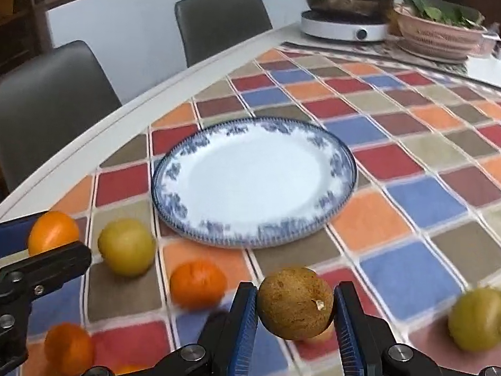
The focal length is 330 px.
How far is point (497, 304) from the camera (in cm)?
18.0
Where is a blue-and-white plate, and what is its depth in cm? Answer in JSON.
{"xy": [259, 182], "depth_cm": 34.1}
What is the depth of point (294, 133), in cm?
40.1
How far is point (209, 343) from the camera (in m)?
0.08
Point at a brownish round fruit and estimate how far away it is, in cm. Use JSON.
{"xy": [295, 302], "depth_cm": 10.3}
